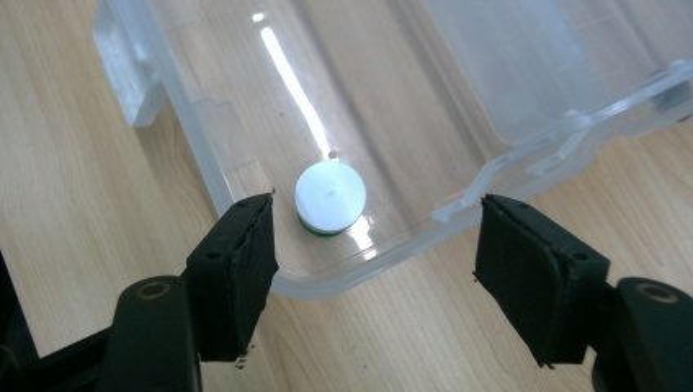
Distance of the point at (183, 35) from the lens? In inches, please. 10.5 inches
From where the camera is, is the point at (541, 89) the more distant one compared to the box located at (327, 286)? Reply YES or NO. YES
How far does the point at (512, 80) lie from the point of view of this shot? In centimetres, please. 29.2 centimetres
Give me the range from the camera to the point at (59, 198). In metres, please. 0.234 metres
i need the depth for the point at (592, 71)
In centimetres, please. 30.3 centimetres
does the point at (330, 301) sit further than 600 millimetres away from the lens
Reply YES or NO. NO
